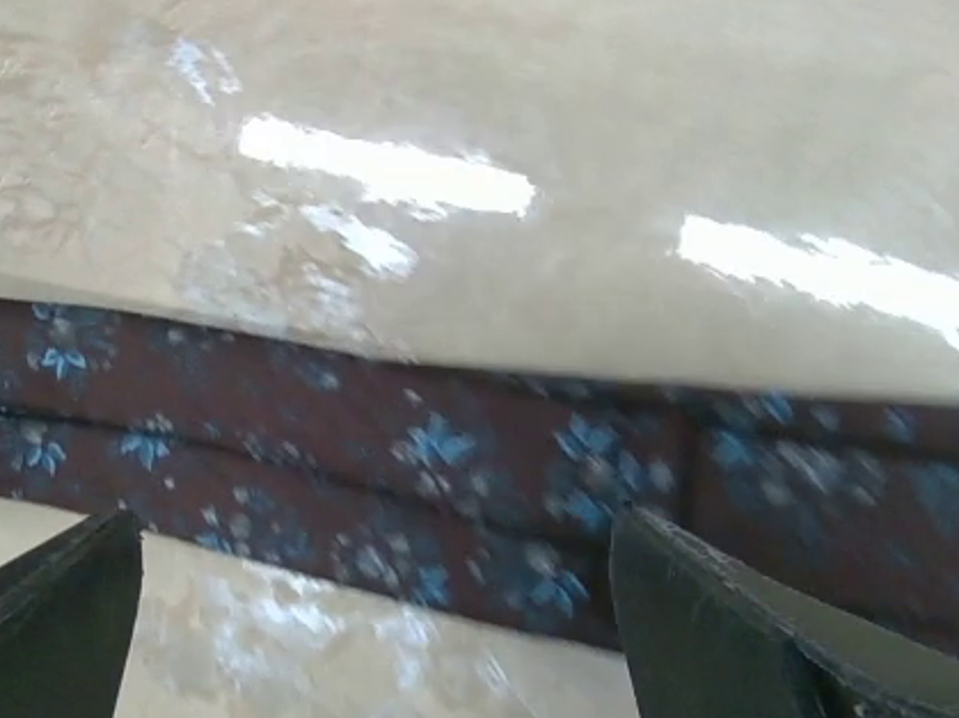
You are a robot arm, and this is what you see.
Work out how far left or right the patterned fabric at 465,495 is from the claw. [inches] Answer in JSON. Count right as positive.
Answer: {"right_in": 0.8}
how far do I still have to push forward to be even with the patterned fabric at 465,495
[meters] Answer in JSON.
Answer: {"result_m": 0.041}
